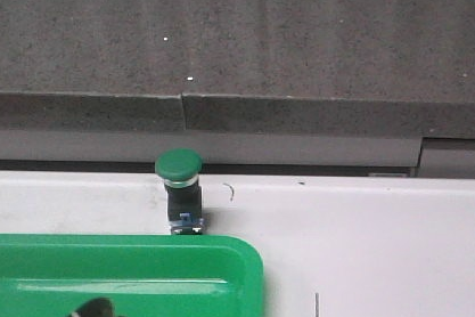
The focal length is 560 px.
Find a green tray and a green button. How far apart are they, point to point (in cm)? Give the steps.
Green tray: at (188, 291), depth ≈ 45.0 cm
Green button: at (180, 164), depth ≈ 45.7 cm
Difference in the image plane ≈ 10.2 cm
Depth difference = 45.7 − 45.0 = 0.7 cm
Total distance = √(difference in the image plane² + depth difference²) = √(10.2² + 0.7²) = 10.2 cm
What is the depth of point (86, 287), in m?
0.45
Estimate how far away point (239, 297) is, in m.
0.44
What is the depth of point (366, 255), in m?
0.48
